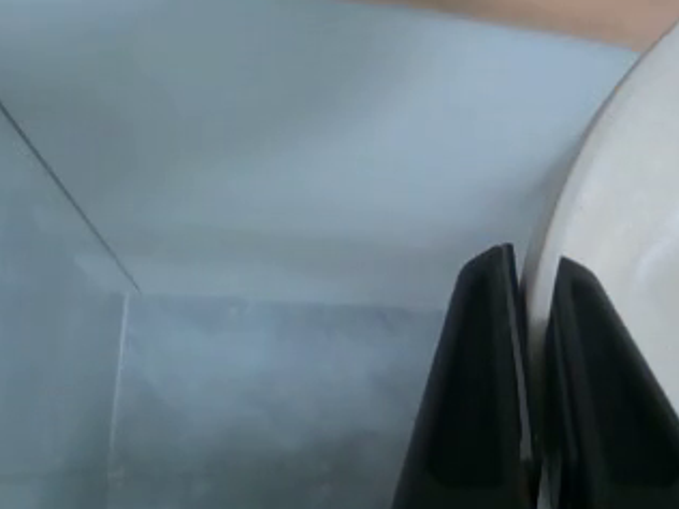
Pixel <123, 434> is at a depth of 920 millimetres.
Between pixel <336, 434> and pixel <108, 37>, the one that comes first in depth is pixel <108, 37>.
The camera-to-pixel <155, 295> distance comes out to 954 millimetres.
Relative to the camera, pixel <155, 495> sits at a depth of 913 millimetres.
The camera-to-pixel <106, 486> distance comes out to 911 millimetres.
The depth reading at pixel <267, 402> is 951 millimetres.
